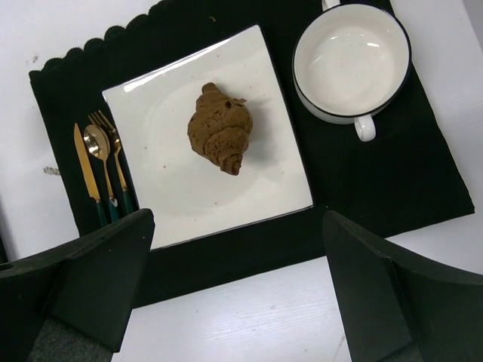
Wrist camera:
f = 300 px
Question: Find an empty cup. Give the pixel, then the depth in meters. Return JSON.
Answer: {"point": [351, 60], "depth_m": 0.306}

